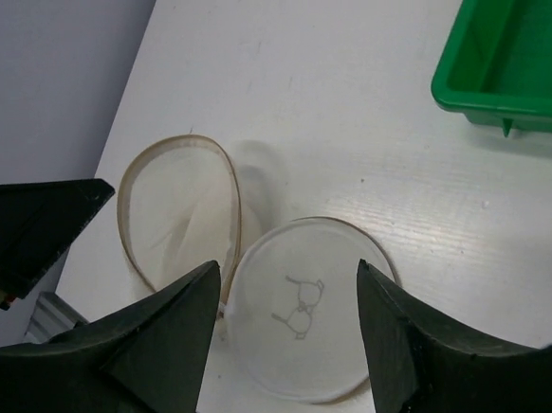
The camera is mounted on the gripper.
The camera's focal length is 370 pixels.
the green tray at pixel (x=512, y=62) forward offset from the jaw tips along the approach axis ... 21.3 centimeters
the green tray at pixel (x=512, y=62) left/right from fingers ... 17.6 centimeters to the right
